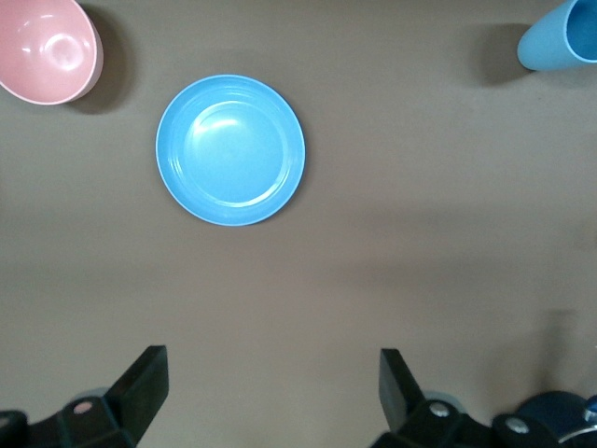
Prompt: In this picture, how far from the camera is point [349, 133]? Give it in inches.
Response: 19.8 in, roughly.

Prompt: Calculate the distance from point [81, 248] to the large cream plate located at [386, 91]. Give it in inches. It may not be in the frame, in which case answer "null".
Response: null

